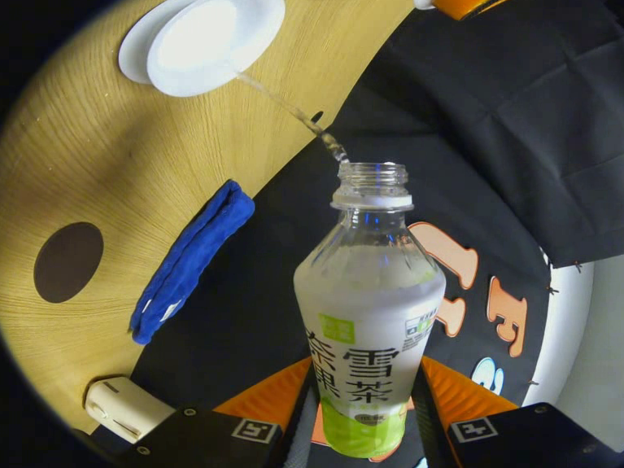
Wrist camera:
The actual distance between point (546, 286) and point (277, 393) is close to 146.2 cm.
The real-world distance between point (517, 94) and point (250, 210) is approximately 89.0 cm.
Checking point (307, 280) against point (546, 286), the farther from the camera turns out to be point (546, 286).
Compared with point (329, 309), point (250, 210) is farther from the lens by 45.6 cm.
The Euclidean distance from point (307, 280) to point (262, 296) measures 44.7 cm.
